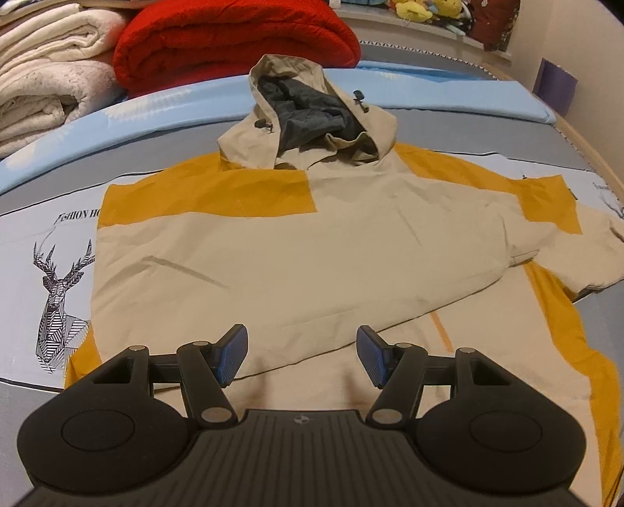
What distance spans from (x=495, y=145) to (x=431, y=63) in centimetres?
56.5

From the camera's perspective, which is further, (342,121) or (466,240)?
(342,121)

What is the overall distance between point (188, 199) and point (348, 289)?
0.200m

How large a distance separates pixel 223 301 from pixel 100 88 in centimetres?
61.1

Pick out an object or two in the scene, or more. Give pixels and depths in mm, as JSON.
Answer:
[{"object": "bed", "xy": [507, 129], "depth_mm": 571}, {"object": "red blanket", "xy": [234, 39], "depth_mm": 458}]

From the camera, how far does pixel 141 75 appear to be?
1.550 feet

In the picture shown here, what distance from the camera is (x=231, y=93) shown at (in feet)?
1.622

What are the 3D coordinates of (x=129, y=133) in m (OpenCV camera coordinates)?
(-0.337, -0.246, 0.439)

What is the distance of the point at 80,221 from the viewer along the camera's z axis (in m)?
0.329

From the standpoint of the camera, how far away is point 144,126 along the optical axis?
17.59 inches

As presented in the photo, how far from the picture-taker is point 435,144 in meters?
0.471

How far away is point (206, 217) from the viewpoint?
0.301m

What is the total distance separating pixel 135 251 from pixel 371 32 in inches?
45.76

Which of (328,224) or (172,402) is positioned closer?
(172,402)

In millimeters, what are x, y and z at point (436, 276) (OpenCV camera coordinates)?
(144, 16, 291)

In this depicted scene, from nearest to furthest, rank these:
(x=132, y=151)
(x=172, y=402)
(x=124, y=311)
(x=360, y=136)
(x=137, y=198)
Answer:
(x=172, y=402)
(x=124, y=311)
(x=137, y=198)
(x=360, y=136)
(x=132, y=151)

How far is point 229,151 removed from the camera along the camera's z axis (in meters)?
0.337

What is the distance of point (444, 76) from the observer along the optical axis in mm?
708
